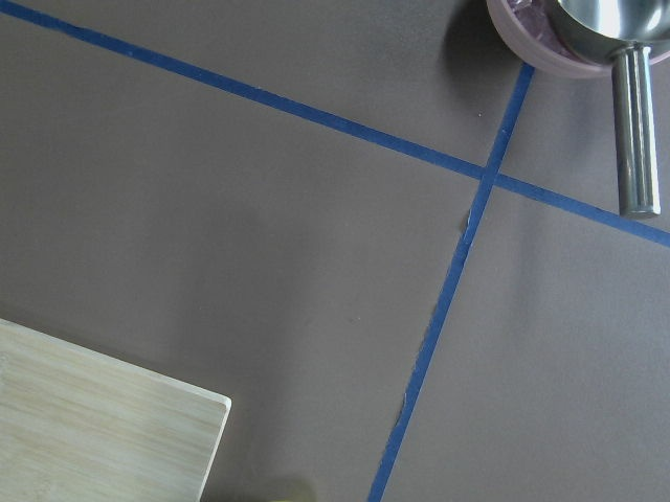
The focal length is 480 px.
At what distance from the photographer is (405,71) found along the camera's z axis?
1.217 ft

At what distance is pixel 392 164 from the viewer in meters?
0.37

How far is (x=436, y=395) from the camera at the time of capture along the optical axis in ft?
1.22

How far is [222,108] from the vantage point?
1.215ft

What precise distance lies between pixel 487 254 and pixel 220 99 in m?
0.24

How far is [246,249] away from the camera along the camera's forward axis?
371mm

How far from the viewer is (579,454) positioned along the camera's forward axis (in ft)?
1.22

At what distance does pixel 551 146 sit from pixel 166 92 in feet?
0.98

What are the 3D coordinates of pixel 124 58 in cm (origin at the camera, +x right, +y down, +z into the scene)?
(-16.2, -14.7, 37.0)

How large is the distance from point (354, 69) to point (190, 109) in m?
0.13

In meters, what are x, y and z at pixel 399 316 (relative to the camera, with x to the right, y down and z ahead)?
(0.048, 0.051, 0.371)

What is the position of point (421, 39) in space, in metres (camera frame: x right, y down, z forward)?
(0.065, -0.161, 0.371)

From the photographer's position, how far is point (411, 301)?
37.1 cm

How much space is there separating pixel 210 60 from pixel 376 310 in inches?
9.04

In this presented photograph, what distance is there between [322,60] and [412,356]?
23.7cm

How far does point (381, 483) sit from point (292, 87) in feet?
1.02

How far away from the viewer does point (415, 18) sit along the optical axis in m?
0.37

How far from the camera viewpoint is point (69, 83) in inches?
14.53
